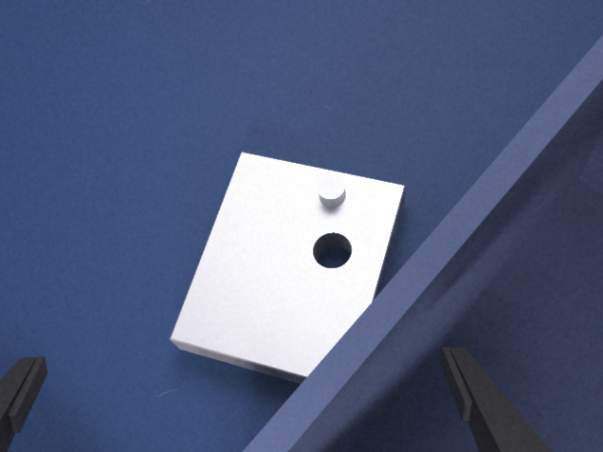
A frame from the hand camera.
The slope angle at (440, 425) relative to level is 0 deg.
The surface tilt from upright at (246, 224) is 90 deg.
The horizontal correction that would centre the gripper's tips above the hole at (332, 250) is 6 centimetres.
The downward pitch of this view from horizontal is 64 deg.
